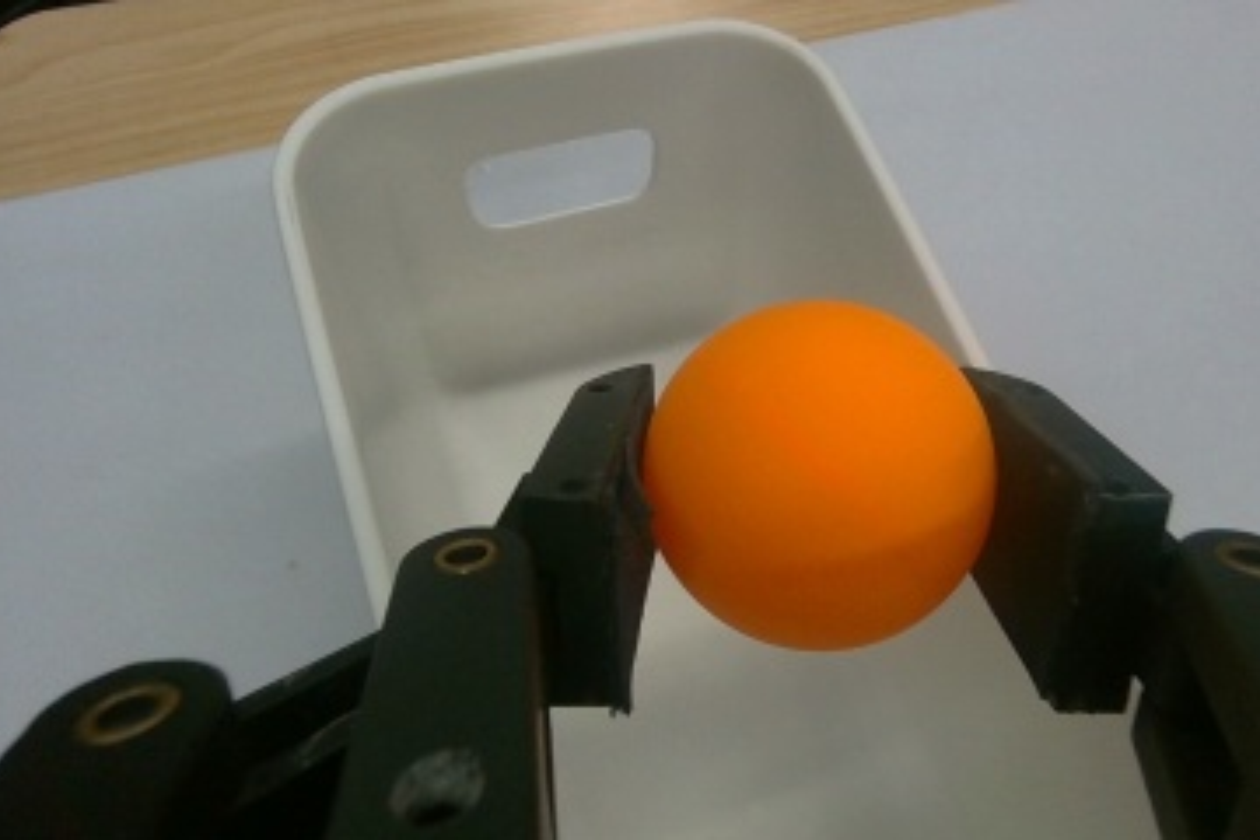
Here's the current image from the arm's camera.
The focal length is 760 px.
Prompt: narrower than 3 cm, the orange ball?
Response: No

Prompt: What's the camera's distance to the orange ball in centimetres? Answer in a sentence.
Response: The distance from the camera to the orange ball is 8.2 cm.

